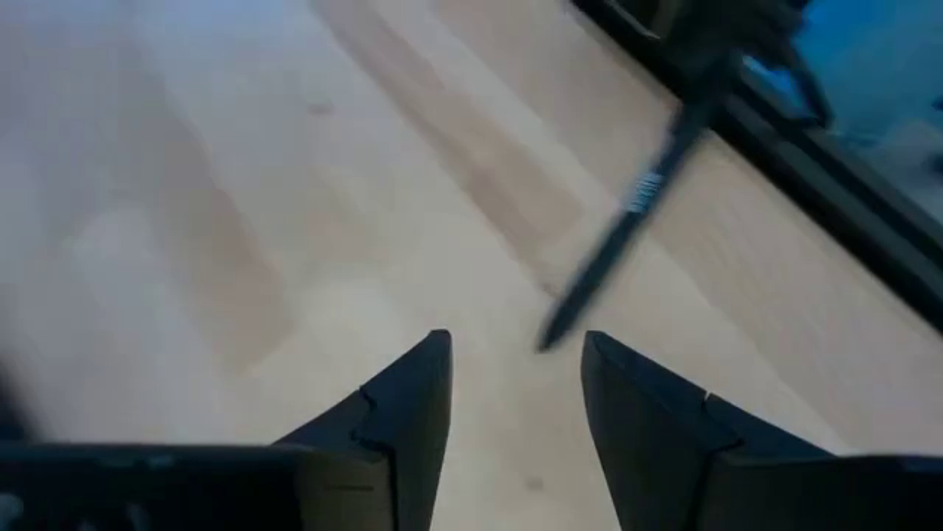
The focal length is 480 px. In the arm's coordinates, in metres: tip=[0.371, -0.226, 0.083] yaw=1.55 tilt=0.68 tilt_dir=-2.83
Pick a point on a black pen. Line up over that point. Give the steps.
Black pen: pixel (702, 105)
Spot straight below the gripper: (558, 378)
Gap right in the picture ~ 0.066 m
Gap up in the picture ~ 0.109 m
Picture right, in the arm's axes = (cos(yaw), sin(yaw)) = (cos(1.55), sin(1.55)) = (0.021, 1.000)
Picture up, in the arm's axes = (-sin(yaw), cos(yaw)) = (-1.000, 0.021)
Move = gap right * picture right + gap up * picture up = 0.066 * (0.021, 1.000) + 0.109 * (-1.000, 0.021) = (-0.108, 0.068) m
Goal = tip + move = (0.371, -0.226) + (-0.108, 0.068) = (0.263, -0.158) m
Length of the move = sqrt((-0.108)**2 + 0.068**2) = 0.128 m
Lined up to begin with (within 0.02 m)? 0.128 >= 0.02, so no
